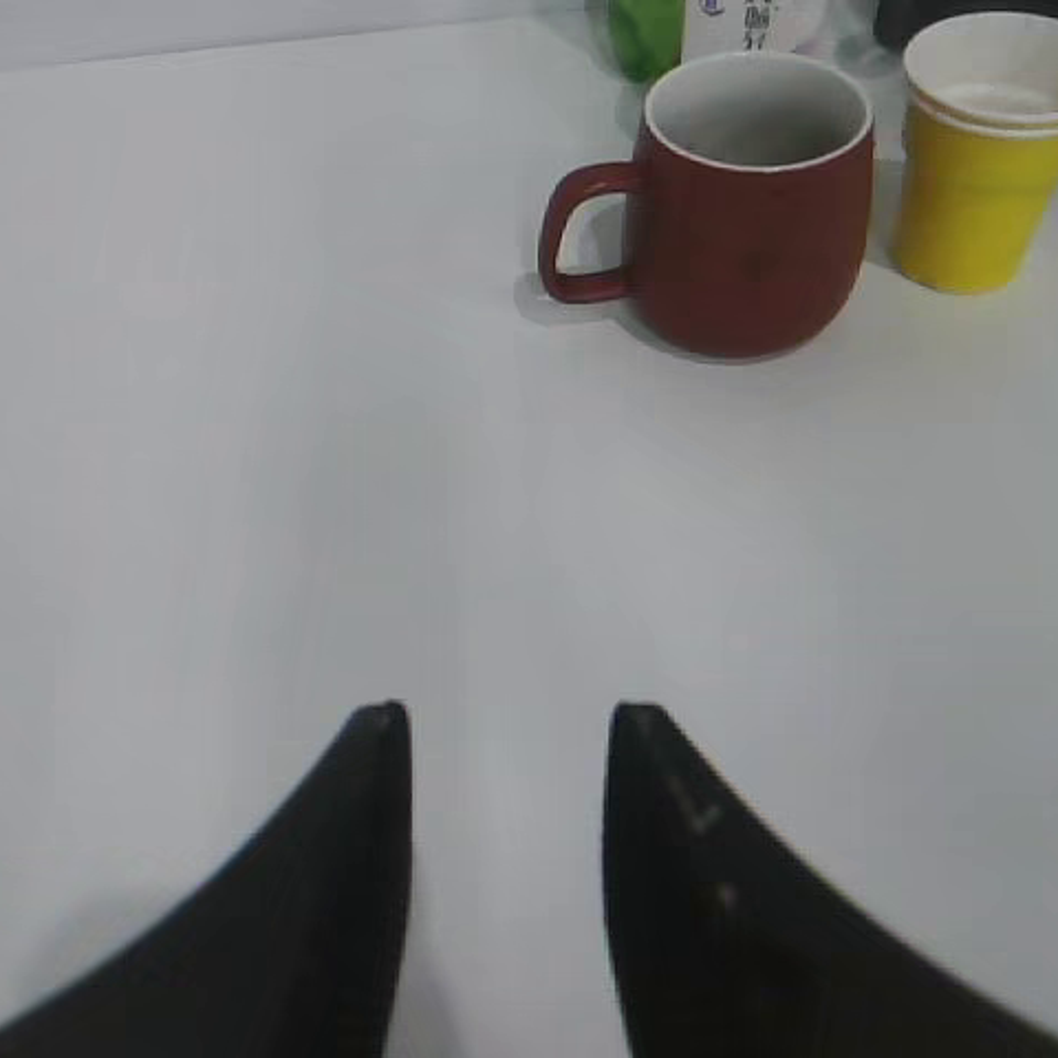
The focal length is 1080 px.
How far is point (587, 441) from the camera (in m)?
0.384
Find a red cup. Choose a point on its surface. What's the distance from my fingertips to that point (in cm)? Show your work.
Where the fingertips would meet: at (498, 778), depth ≈ 12.0 cm
Red cup: at (750, 177), depth ≈ 34.2 cm
Forward = object depth - fingertip depth = 34.2 - 12.0 = 22.2 cm
Right of the fingertips ≈ 8.3 cm
Down from the fingertips ≈ -13.1 cm
Distance = √(forward² + right² + down²) = √(22.2² + 8.3² + (-13.1)²) = 27.1 cm
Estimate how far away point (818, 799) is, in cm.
29.0
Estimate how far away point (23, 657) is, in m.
0.341
